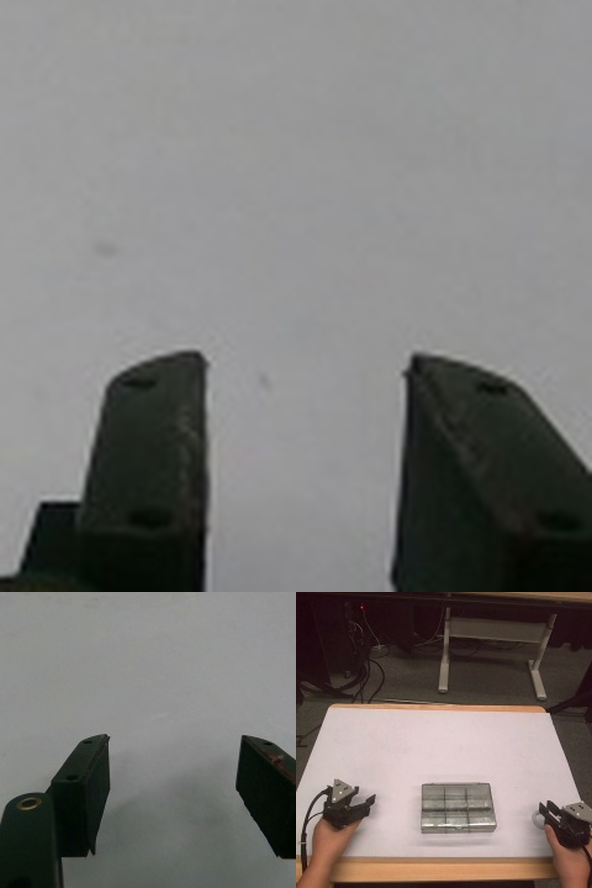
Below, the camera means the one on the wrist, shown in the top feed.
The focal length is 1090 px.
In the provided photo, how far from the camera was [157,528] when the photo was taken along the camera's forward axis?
7.3cm

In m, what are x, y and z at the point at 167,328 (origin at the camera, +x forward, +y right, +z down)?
(0.183, -0.022, 0.006)

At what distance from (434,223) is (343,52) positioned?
0.201 ft

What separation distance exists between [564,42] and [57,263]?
12.9 centimetres

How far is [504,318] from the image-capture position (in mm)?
188

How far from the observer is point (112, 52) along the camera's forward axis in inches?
9.73

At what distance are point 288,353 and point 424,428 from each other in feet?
0.282

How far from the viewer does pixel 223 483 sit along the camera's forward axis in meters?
0.159

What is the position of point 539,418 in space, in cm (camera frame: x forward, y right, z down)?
(9.1, 2.0, 1.0)

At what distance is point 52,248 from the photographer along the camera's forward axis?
0.648 ft

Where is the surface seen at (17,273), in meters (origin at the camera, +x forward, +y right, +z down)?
(0.192, -0.050, -0.004)

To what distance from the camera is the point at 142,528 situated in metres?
0.073

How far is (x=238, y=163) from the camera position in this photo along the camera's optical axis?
21.8 cm

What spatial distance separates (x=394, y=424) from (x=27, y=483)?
57 millimetres

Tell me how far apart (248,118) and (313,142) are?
1.6 cm

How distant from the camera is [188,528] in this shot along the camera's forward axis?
0.241 feet

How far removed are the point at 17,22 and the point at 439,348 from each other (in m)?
0.136

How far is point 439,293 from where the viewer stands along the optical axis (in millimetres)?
192
